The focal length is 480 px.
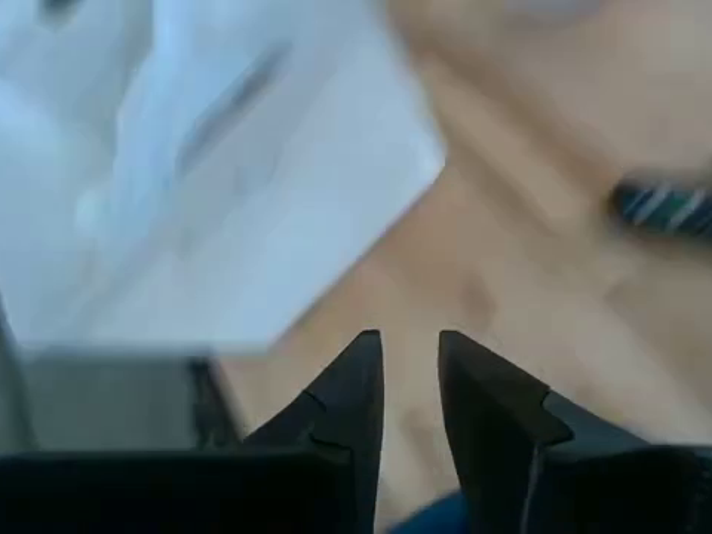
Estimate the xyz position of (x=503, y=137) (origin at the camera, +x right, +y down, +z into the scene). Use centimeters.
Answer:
(12.8, -11.2, 41.0)

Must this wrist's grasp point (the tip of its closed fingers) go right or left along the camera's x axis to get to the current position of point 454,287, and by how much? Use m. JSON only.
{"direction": "right", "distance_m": 0.069}

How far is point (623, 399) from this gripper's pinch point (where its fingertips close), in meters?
0.28

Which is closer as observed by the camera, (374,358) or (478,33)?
(374,358)

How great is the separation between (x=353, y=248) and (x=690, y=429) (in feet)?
0.92

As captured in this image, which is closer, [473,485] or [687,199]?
[473,485]

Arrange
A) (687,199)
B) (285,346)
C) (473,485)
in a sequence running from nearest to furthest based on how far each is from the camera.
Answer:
1. (473,485)
2. (687,199)
3. (285,346)

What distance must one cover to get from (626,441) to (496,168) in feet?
1.22

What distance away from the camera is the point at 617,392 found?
32.4 cm

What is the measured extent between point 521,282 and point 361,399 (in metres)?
0.33

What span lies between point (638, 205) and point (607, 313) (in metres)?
0.08

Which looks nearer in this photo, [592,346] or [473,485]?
[473,485]

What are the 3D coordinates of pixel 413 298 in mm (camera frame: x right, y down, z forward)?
(49, 27, 410)

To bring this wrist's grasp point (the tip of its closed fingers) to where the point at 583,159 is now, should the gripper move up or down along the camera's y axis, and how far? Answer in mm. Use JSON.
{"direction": "up", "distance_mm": 104}

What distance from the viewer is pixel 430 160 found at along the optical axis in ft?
1.39

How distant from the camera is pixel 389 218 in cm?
43.0

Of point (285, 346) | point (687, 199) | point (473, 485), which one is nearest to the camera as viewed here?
point (473, 485)

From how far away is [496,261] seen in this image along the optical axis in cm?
38.5

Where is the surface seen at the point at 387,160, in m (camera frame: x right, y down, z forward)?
(0.027, -0.087, 0.395)

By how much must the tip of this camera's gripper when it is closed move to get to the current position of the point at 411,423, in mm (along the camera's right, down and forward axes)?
(32, 107, 276)

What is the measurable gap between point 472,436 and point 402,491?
1.079 feet

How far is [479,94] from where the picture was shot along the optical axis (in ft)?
1.42

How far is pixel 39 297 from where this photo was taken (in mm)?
314

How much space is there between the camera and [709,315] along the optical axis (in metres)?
0.31

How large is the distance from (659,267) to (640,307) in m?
0.03

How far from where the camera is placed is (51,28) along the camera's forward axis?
48.0cm

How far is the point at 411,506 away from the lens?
368 mm
